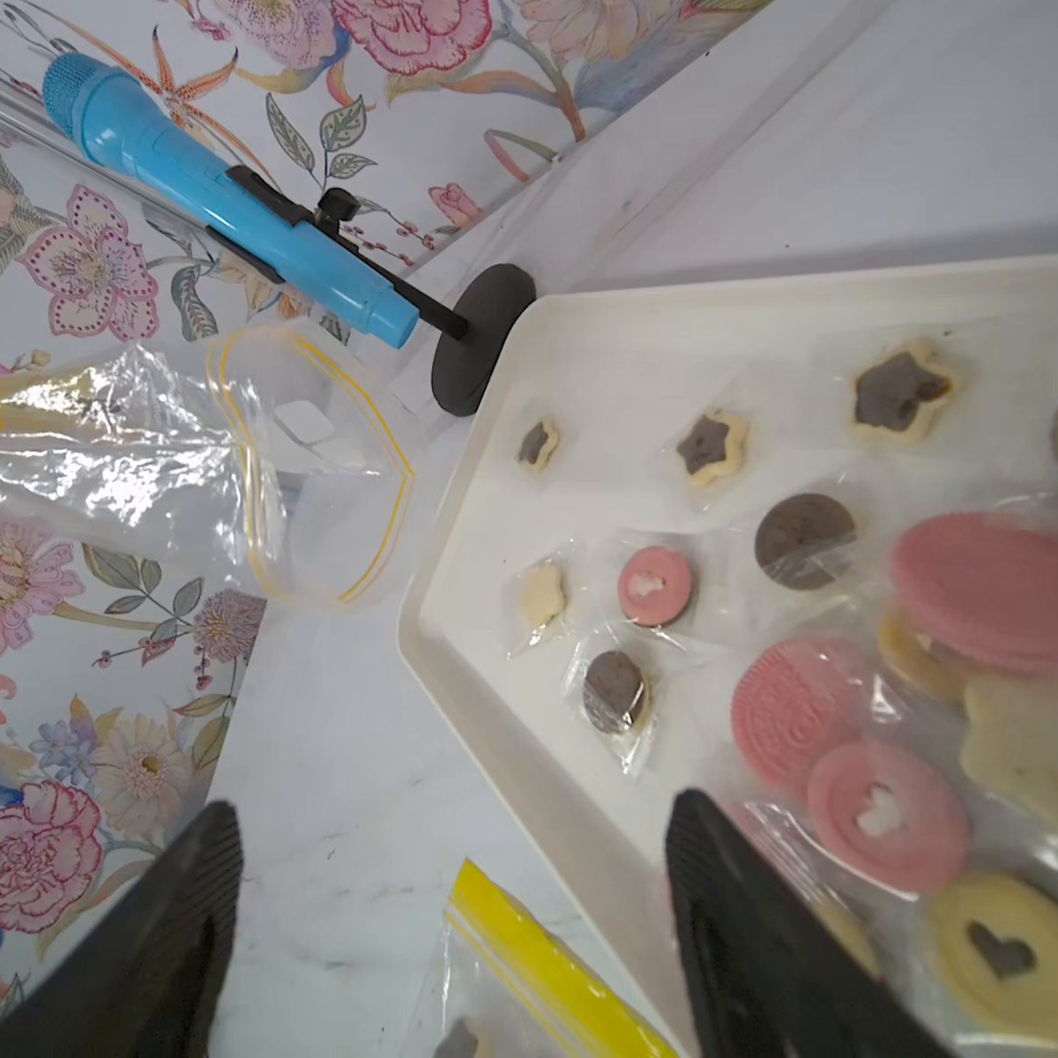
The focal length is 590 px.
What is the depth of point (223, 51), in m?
0.493
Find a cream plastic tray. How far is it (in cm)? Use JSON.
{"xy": [619, 358], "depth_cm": 30.6}
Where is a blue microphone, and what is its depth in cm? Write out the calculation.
Location: (102, 108)
Edge pixels: (48, 70), (403, 343)
Size in pixels = sqrt((403 - 48)^2 + (343 - 70)^2) = 448 px
True size ≈ 23.5 cm
Distance = focal length * true size / size in pixels = 590 * 23.5 / 448 = 30.9 cm
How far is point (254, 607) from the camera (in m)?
0.798
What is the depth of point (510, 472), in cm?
36.1
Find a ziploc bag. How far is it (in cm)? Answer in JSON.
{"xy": [507, 997], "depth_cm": 25.0}
